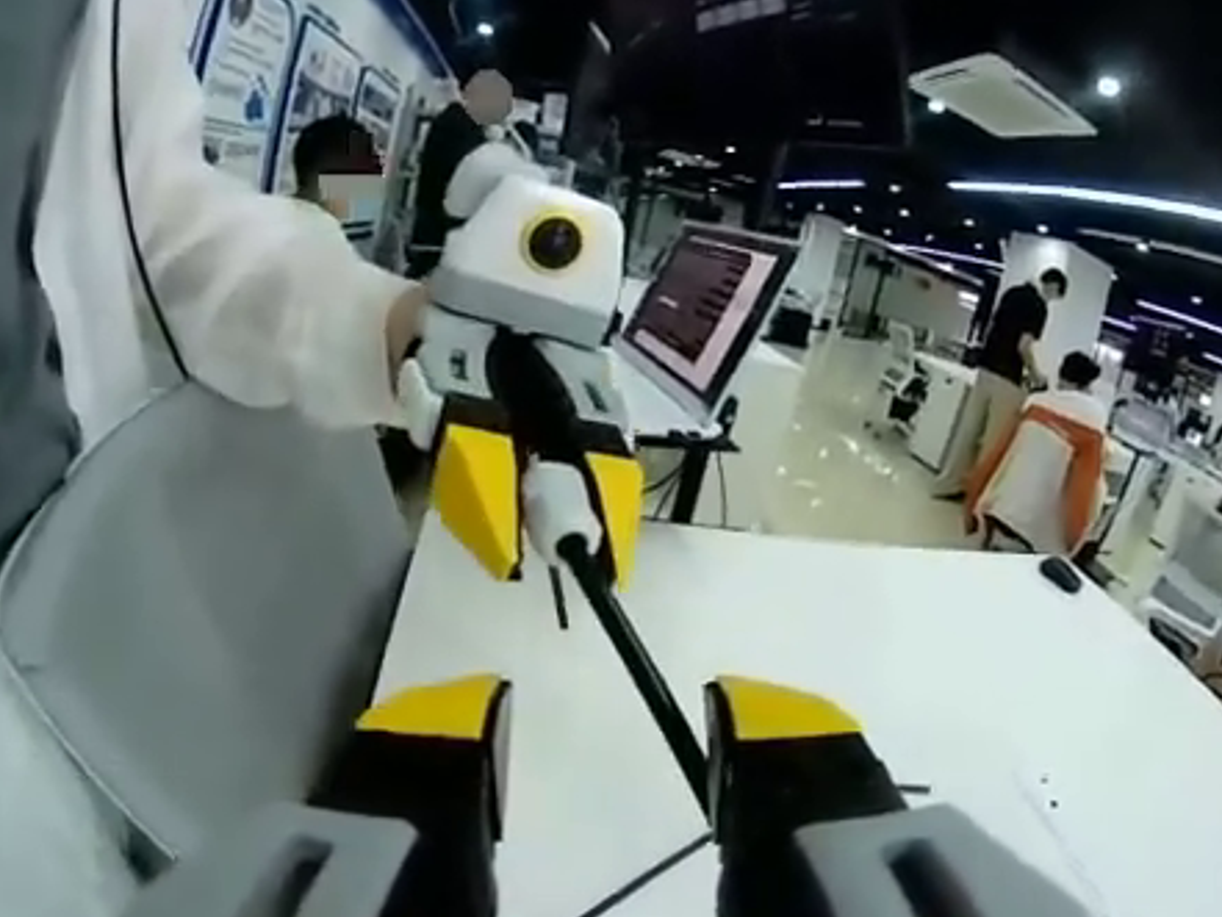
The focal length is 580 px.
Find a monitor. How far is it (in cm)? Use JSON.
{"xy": [694, 322], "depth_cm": 77.4}
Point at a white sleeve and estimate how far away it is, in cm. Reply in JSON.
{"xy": [275, 308], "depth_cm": 28.5}
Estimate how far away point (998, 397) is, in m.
3.072
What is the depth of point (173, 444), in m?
0.268
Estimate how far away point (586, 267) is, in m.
0.239
